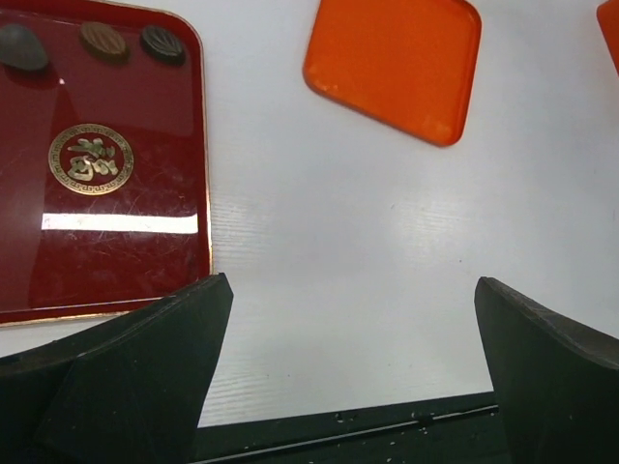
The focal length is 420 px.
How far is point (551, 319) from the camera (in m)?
0.100
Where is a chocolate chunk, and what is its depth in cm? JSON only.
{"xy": [15, 48], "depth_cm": 28.8}
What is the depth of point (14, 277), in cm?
29.0
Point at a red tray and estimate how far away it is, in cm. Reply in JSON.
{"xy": [75, 248], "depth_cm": 30.7}
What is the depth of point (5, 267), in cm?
28.9
